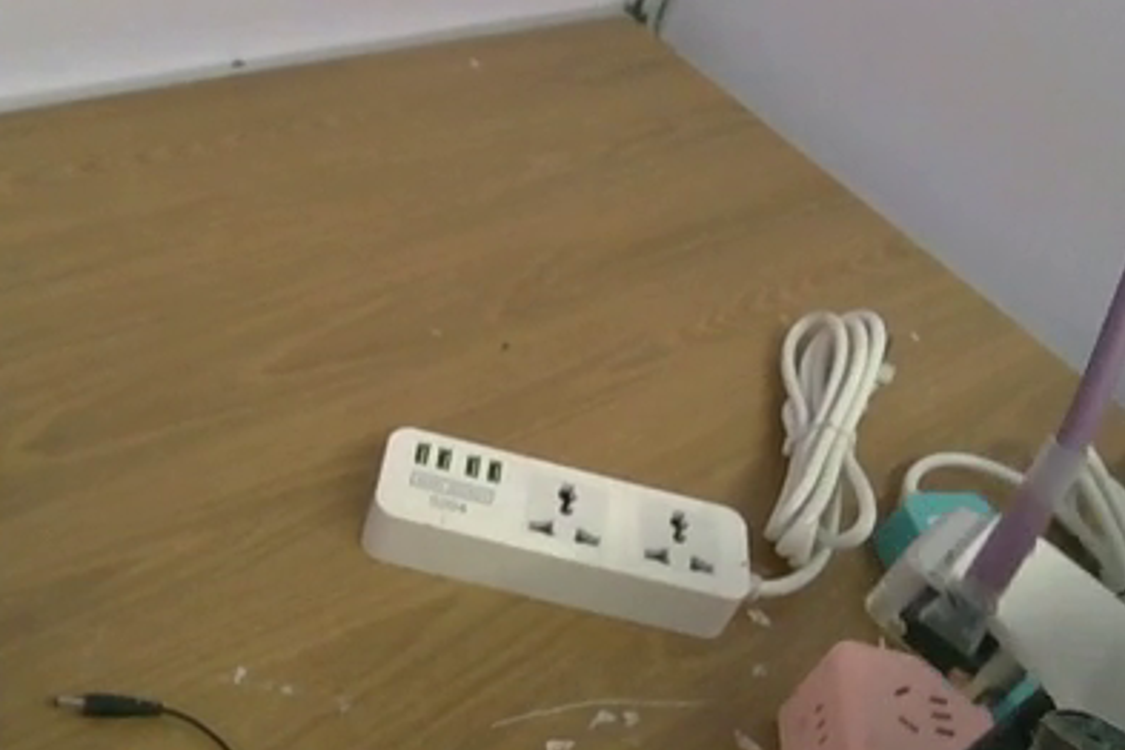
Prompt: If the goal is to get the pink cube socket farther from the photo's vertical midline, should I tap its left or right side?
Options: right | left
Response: left

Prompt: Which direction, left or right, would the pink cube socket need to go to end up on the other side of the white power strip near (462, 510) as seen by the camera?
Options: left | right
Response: left

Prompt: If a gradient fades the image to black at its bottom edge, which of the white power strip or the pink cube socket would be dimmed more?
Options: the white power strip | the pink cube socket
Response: the pink cube socket

